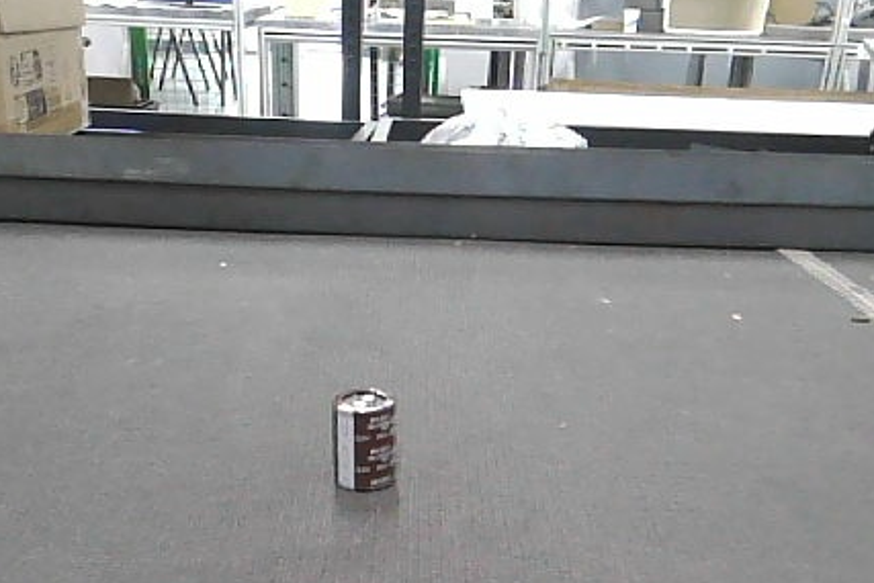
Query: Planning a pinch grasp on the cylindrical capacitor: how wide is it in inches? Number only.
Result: 1.1
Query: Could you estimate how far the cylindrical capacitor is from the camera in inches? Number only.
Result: 18.4
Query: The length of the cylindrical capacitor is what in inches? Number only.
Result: 1.9
